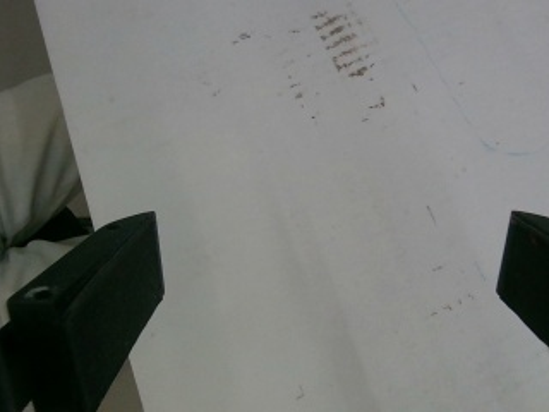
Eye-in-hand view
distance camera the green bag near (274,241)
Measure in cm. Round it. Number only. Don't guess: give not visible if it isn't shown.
not visible
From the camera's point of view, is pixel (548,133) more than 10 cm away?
yes
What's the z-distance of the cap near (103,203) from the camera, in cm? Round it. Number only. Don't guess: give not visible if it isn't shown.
not visible
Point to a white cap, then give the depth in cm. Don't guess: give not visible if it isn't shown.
not visible
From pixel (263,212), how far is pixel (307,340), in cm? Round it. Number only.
10
